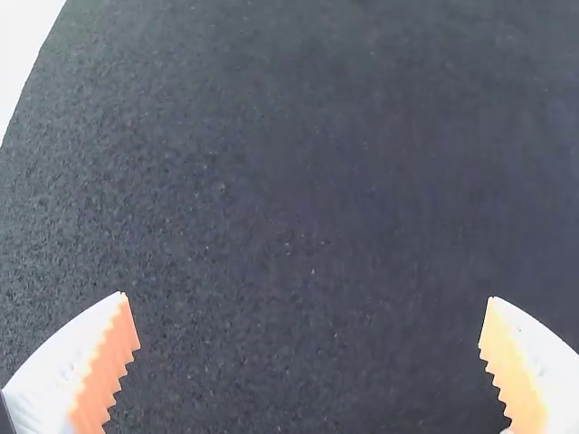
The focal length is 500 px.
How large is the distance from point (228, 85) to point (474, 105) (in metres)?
0.183

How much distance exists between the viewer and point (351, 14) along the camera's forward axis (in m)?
0.399

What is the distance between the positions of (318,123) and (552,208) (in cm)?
17.2

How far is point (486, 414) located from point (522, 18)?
1.315 feet

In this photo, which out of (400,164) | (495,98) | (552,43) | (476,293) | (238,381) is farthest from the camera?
(552,43)

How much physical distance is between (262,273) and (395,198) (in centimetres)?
9.4

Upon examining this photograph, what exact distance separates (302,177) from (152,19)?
0.215 metres

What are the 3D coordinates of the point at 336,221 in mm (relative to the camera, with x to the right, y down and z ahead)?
(14, -3, 289)

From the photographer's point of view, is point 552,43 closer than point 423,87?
No

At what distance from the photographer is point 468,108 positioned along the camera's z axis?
0.350 m

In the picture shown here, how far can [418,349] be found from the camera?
0.253 m

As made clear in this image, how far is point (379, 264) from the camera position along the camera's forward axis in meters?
0.277

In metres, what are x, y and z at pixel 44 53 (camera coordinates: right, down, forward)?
(-0.236, -0.152, 0.354)

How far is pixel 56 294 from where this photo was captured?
0.249 metres

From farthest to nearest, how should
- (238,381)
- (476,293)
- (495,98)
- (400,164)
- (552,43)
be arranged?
1. (552,43)
2. (495,98)
3. (400,164)
4. (476,293)
5. (238,381)

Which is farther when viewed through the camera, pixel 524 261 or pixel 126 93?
pixel 126 93

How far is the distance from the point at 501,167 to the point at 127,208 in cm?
24.7

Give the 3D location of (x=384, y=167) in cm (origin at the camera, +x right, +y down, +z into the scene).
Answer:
(4.6, -3.7, 31.2)

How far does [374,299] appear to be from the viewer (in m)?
0.266

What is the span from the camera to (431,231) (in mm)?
291

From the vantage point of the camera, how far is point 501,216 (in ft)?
0.988

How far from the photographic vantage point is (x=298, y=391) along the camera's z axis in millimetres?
237

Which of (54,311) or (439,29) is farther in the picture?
(439,29)
